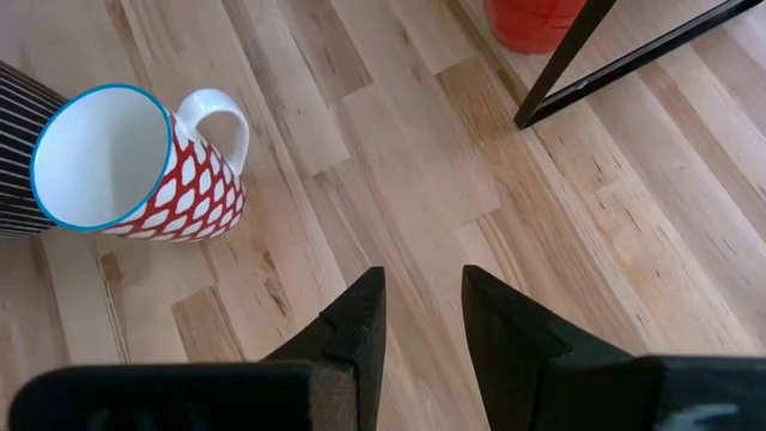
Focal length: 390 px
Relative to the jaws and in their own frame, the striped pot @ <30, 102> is twenty-seven centimetres left, four centimetres up and nineteen centimetres forward.
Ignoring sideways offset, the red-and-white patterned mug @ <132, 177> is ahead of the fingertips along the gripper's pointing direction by fourteen centimetres.
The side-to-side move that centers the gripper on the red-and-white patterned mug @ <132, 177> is eighteen centimetres left.
